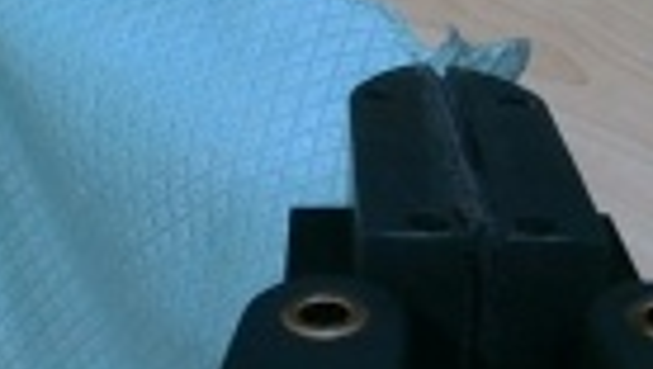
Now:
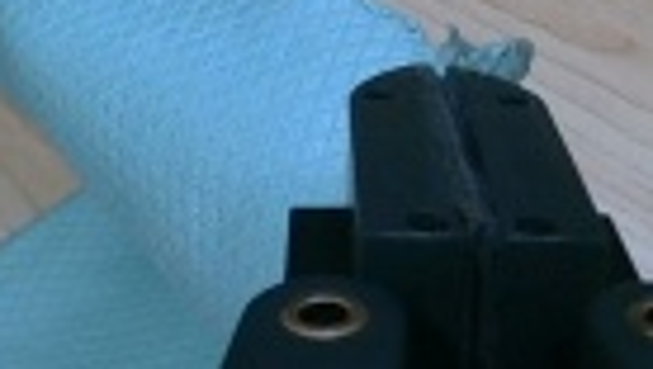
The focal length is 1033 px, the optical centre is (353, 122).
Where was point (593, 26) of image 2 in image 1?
hidden
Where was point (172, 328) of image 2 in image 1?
out of view
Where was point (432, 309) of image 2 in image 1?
on the gripper
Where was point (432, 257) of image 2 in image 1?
on the gripper
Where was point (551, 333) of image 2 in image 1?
on the gripper
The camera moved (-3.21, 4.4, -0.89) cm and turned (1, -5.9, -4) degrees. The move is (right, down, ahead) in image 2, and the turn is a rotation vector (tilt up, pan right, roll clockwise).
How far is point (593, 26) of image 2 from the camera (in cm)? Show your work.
Same point in image 1: hidden, so can't triangulate
Depth: about 24.7 cm
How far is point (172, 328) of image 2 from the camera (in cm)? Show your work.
Same point in image 1: out of view, so can't triangulate
Depth: about 20.9 cm
